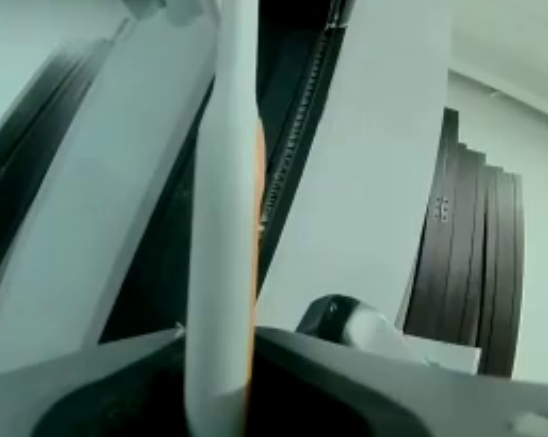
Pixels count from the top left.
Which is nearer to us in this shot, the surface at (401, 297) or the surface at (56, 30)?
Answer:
the surface at (401, 297)
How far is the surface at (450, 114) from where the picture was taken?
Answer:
70.7 centimetres
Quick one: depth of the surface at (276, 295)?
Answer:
55.1 centimetres
